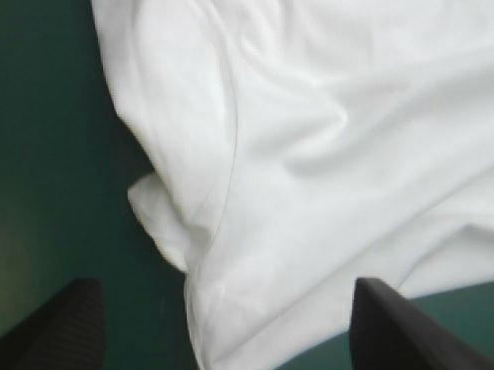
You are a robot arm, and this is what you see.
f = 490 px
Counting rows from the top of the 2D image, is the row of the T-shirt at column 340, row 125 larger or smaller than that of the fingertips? smaller
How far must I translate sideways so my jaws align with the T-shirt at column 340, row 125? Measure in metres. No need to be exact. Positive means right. 0.07
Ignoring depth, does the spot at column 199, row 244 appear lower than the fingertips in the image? no
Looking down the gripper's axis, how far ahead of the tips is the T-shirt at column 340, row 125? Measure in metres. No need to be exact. 0.20
